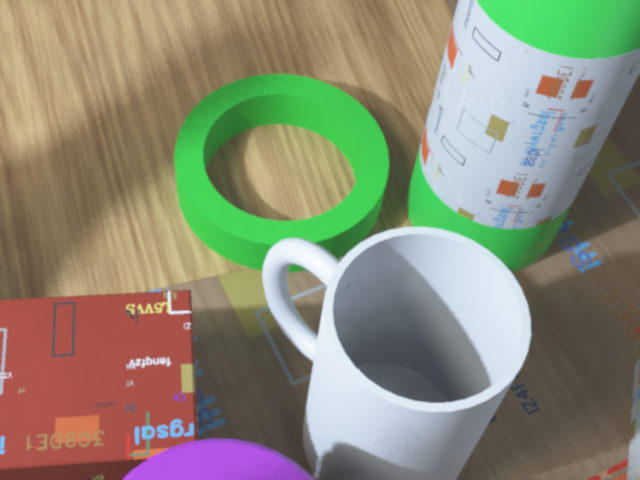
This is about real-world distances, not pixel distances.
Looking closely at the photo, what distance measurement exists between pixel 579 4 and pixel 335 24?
0.244 metres

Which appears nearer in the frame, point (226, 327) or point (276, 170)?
point (226, 327)

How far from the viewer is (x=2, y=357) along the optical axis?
14.07 inches

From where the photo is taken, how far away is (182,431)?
0.348 meters

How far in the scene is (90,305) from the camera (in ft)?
1.219

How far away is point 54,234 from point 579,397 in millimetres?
254

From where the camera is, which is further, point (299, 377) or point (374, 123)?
point (374, 123)

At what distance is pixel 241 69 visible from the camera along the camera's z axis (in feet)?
1.753

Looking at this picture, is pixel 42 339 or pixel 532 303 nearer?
pixel 42 339

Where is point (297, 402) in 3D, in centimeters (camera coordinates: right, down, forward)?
(-1.0, 7.1, 43.5)

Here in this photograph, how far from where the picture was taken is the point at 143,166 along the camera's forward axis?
0.495m

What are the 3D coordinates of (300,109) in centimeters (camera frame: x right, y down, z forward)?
(-1.0, -6.6, 50.4)

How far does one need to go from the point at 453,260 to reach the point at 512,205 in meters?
0.076

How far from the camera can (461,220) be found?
44.8 cm

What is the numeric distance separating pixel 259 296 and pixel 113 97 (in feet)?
0.458

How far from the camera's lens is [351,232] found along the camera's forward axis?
18.17 inches

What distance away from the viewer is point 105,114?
1.676ft

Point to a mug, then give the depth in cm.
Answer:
(406,342), 42.4 cm
